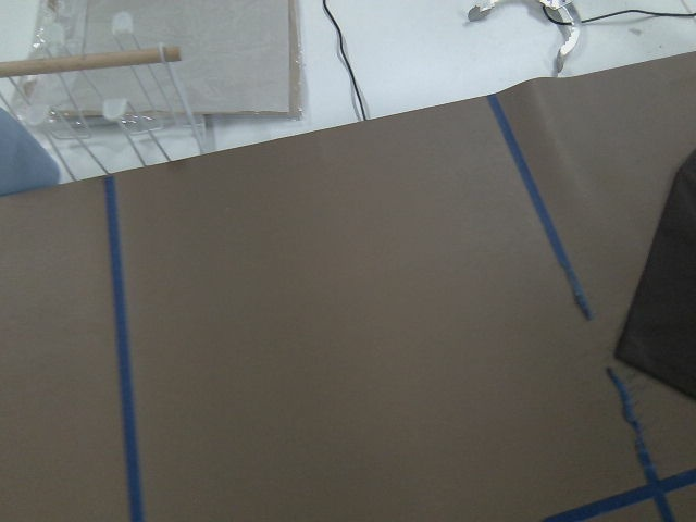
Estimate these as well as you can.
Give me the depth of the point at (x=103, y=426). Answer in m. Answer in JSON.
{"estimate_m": 0.414}
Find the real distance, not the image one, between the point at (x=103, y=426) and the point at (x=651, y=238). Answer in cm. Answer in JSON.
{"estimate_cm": 52.7}
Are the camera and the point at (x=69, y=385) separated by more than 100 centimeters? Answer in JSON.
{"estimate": false}
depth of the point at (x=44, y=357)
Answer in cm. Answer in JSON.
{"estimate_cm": 43.2}
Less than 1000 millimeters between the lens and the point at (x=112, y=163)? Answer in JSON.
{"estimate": true}
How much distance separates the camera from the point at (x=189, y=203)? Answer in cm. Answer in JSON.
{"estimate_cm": 48.8}
